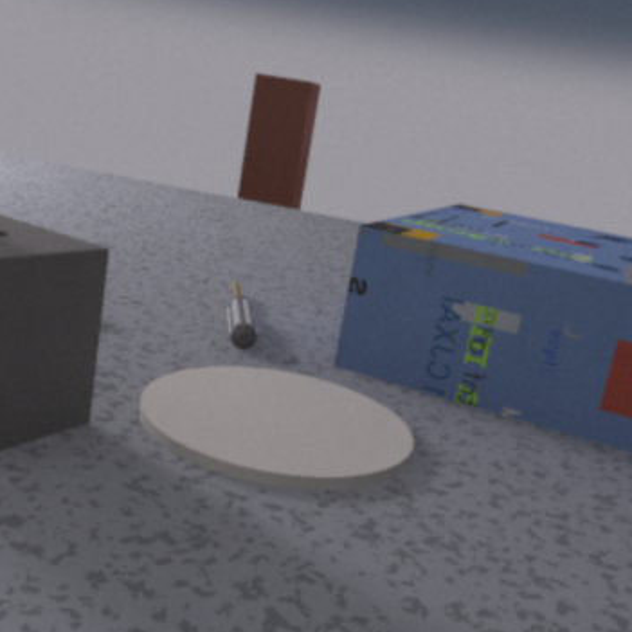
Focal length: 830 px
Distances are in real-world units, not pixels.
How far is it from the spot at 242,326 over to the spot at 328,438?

0.098 metres.

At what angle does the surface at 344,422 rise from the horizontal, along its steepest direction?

0°.

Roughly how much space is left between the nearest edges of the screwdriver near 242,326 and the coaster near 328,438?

0.030 metres.

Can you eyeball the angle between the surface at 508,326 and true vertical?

0°.

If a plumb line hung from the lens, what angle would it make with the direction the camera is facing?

76°.

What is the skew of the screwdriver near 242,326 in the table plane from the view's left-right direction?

83°.

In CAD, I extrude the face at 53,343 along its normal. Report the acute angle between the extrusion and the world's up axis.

90°.

